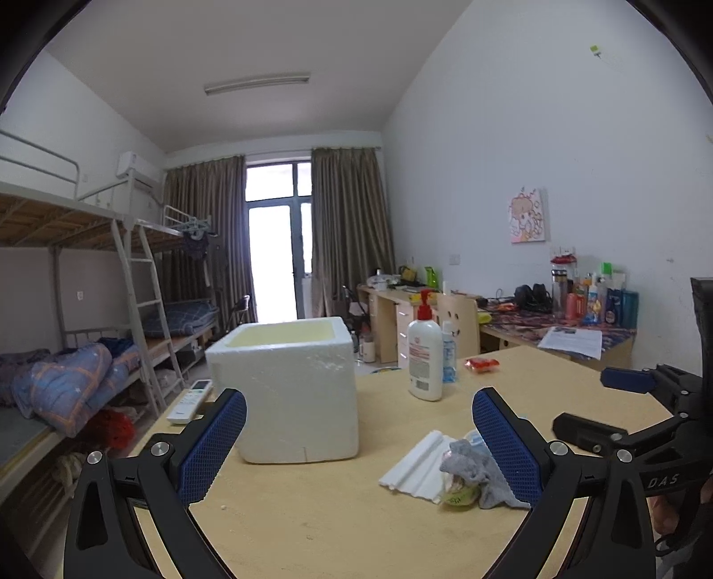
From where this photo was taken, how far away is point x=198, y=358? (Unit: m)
2.732

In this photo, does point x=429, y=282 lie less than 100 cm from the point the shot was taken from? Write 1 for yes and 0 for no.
0

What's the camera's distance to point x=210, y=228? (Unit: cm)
308.9

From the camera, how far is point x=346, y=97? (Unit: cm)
265.0

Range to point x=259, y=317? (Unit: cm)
379.1

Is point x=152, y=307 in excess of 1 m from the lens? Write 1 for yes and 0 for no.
1

